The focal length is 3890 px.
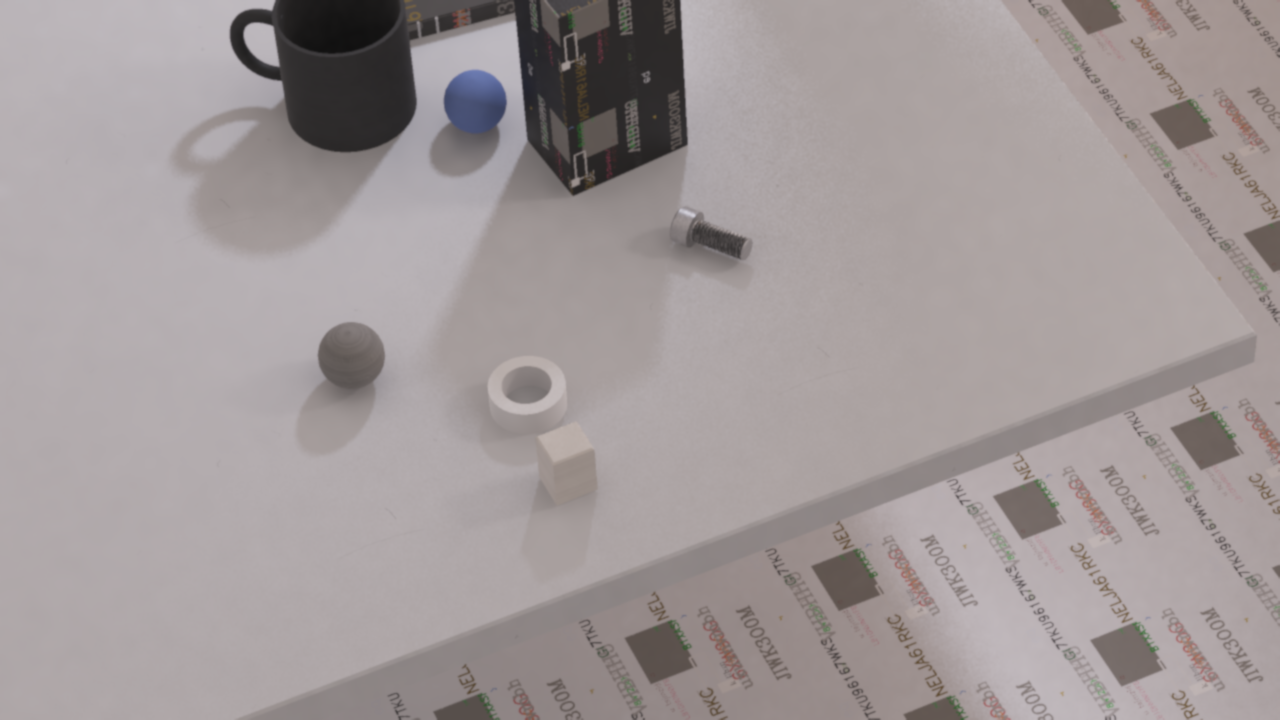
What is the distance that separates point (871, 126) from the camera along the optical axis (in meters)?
2.617

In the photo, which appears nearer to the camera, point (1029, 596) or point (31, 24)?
point (31, 24)

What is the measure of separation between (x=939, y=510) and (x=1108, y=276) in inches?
30.28

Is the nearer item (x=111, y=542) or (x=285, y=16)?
(x=111, y=542)

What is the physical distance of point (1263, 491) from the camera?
10.696 feet

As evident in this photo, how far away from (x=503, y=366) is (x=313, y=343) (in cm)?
13.3

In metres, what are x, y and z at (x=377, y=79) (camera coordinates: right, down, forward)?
(-0.174, -0.186, 2.583)

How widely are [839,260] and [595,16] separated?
0.228m

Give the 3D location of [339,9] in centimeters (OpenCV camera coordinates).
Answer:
(-20.4, -23.8, 264.2)

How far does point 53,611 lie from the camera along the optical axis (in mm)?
2372

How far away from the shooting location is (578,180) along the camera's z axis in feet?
8.457

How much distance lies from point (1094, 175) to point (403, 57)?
46.6cm

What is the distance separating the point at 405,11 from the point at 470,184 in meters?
0.123

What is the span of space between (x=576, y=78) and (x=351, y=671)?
1.412 feet

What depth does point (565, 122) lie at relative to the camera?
99.84 inches

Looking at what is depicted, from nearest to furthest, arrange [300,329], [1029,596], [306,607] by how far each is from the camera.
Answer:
[306,607] → [300,329] → [1029,596]

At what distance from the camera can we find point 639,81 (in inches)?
100.18

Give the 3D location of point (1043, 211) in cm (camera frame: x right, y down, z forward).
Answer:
(26.5, -9.8, 255.8)

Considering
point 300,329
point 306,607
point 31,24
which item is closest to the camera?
point 306,607

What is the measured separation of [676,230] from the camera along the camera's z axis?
2.536 m

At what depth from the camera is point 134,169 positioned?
2.622 metres

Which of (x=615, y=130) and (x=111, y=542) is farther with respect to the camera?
(x=615, y=130)

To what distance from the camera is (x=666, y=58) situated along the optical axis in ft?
8.345
